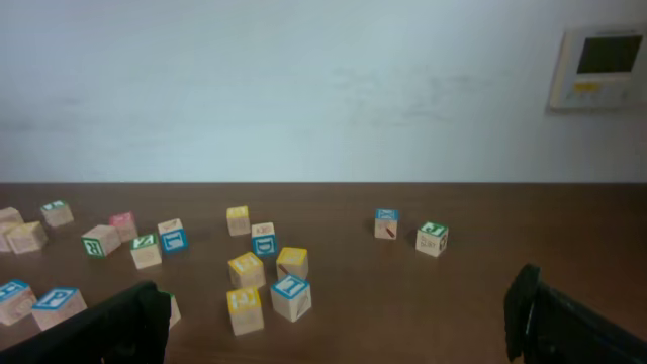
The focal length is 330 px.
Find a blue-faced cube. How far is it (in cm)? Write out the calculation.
Position in the image: (290, 289)
Endpoints: (275, 311), (308, 282)
Span in the image = sqrt((308 - 275)^2 + (311 - 282)^2) = 44 px
Actual span ≈ 4.6 cm
Distance = focal length * actual span / span in the image = 330 * 4.6 / 44 = 34.5 cm
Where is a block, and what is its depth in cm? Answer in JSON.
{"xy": [62, 303], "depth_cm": 32.9}
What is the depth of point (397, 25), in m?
0.53
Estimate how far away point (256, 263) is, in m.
0.38
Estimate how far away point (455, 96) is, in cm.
56.6
